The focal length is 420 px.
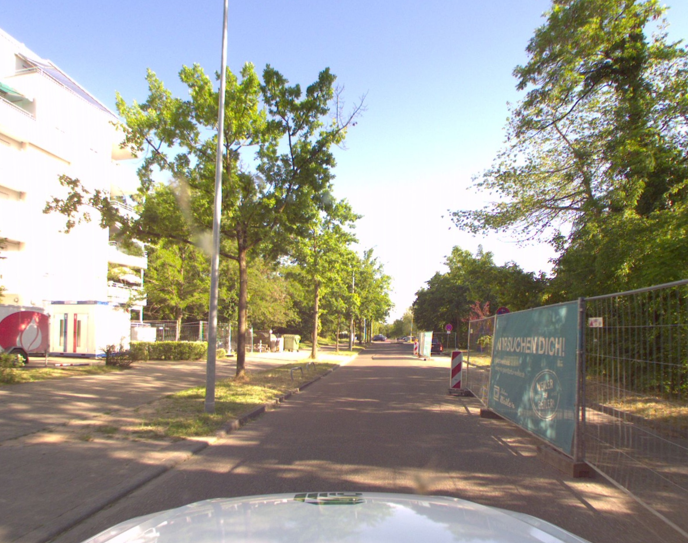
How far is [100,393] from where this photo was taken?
905 centimetres

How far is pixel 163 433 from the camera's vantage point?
594cm

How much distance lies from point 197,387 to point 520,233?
515 inches

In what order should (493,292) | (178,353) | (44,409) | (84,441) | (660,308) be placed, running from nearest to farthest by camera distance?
(84,441) → (44,409) → (660,308) → (493,292) → (178,353)

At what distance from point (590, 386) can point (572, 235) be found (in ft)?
15.6

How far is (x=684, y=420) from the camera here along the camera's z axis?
7465mm

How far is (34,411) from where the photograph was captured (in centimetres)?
673

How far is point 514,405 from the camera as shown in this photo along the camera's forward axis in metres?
6.65

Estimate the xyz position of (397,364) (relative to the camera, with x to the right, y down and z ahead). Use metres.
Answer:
(2.92, 5.14, 23.10)

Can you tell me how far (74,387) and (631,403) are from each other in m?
13.1

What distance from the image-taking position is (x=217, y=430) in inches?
252

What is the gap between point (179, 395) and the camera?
918 centimetres

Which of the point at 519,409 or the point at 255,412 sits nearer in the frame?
the point at 519,409

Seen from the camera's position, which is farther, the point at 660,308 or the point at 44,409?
the point at 660,308

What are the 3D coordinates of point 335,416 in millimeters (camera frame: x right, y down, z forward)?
(-186, 2812, 7931)

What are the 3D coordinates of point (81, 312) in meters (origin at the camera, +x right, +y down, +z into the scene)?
(-13.45, 2.08, 20.69)

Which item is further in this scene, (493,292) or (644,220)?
(493,292)

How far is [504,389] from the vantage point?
23.4 feet

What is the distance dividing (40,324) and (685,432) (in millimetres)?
18216

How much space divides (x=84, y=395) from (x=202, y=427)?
13.8 feet

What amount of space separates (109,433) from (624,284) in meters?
10.9

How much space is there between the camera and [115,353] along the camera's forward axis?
49.5ft

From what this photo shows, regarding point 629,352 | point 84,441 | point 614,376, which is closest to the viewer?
point 84,441
